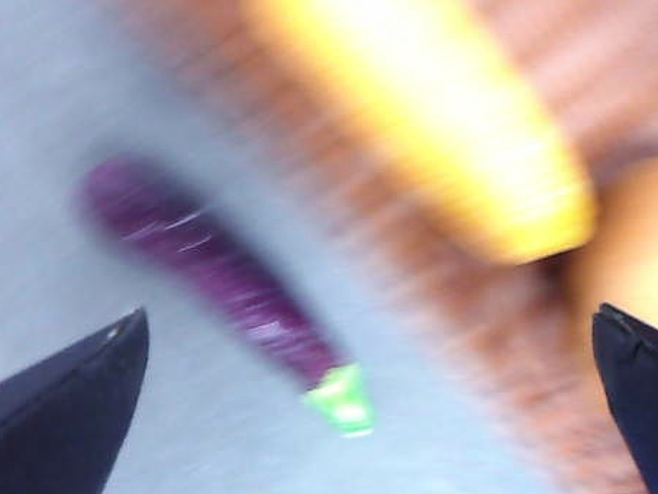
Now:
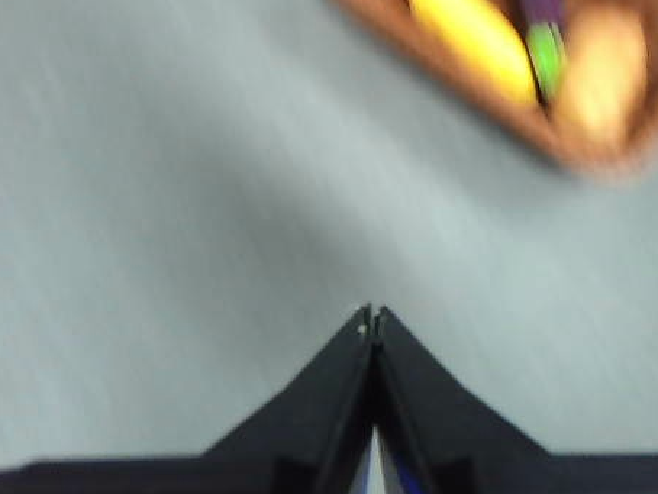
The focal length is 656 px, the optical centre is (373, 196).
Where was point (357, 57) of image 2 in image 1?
[135, 50]
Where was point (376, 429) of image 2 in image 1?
on the gripper
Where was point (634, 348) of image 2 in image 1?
out of view
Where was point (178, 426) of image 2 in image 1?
out of view
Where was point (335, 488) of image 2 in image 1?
on the gripper
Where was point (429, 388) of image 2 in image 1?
on the gripper
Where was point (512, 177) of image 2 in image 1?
[330, 289]
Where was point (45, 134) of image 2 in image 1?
out of view
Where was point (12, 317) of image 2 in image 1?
out of view
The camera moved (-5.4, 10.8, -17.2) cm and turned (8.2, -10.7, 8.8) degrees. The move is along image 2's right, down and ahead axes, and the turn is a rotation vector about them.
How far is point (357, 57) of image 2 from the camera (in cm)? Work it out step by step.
In image 1: (135, 50)
Lens distortion: small
With the camera's turn undone = (135, 50) rotated by (-8.2, 10.7, -8.8) degrees = (258, 177)
Disparity in y = 177 - 57 = 120 px
Pixels from centre = 177 - 196 = -19 px
Depth = (focal length * move down - pixels from centre * move ahead) / disparity = (656 * 10.8 - (-19) * (-17.2)) / 120 = (7084.8 - 326.8) / 120 = 6758 / 120 = 56.3 cm
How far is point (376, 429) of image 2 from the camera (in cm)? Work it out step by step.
In image 1: it moves with the camera, so can't triangulate
Depth ≈ 12.1 cm
